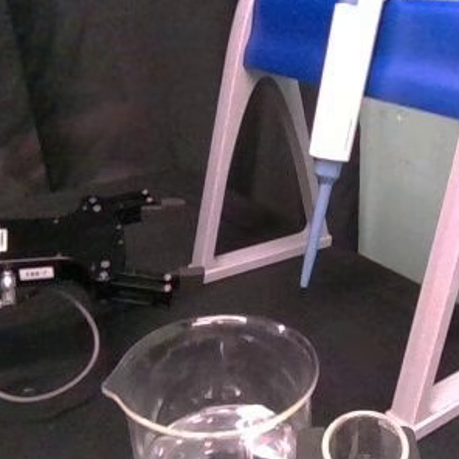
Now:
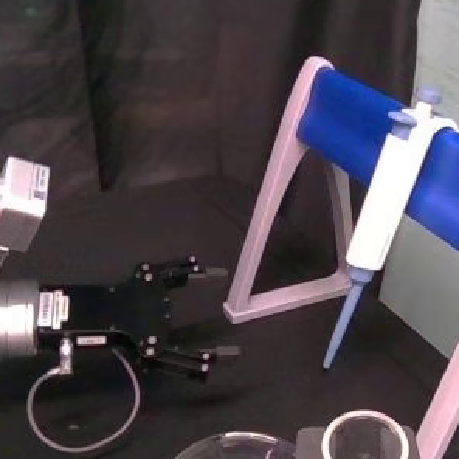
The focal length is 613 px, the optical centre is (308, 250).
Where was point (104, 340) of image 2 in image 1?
[51, 271]
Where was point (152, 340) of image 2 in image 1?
[105, 264]
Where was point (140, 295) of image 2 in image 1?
[88, 223]
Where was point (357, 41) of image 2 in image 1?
hidden
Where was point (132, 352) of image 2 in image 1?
[85, 285]
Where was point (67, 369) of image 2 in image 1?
[10, 300]
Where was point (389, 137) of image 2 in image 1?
[338, 6]
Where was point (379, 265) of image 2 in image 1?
[345, 155]
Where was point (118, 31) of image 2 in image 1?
[51, 19]
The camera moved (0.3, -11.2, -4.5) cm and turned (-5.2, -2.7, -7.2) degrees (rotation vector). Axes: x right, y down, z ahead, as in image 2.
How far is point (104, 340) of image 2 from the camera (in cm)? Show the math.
In image 1: (51, 271)
Lens distortion: small
With the camera's turn undone = (51, 271) rotated by (5.2, 2.7, 7.2) degrees = (86, 185)
Disparity in y = 185 - 340 = -155 px
Pixels from centre = 185 - 250 = -65 px
Depth = (focal length × move down - pixels from centre × move ahead) / disparity = (613 × (-11.2) - (-65) × (-4.5)) / (-155) = (-6865.6 - 292.5) / (-155) = -7158.1 / (-155) = 46.2 cm
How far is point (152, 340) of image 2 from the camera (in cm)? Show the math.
In image 1: (105, 264)
Lens distortion: small
With the camera's turn undone = (105, 264) rotated by (5.2, 2.7, 7.2) degrees = (139, 185)
Disparity in y = 185 - 340 = -155 px
Pixels from centre = 185 - 250 = -65 px
Depth = (focal length × move down - pixels from centre × move ahead) / disparity = (613 × (-11.2) - (-65) × (-4.5)) / (-155) = (-6865.6 - 292.5) / (-155) = -7158.1 / (-155) = 46.2 cm
